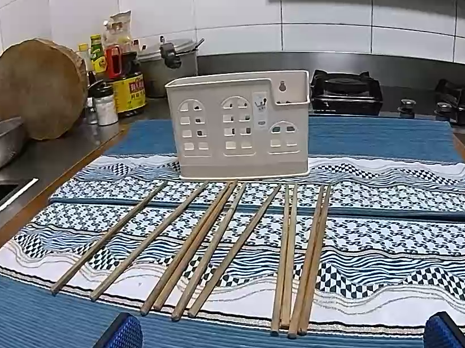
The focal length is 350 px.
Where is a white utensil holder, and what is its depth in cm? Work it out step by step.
Location: (238, 126)
Endpoints: (173, 128), (307, 123)
Size in pixels = sqrt((307 - 173)**2 + (128 - 123)**2) = 134 px
Physical size ~ 18.6 cm
Distance = focal length * physical size / size in pixels = 350 * 18.6 / 134 = 48.6 cm
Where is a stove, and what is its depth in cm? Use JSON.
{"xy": [464, 105], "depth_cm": 91.8}
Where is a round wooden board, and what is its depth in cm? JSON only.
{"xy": [37, 83], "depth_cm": 73.6}
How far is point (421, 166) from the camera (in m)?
0.512
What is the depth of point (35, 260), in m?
0.351
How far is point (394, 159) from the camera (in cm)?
53.4
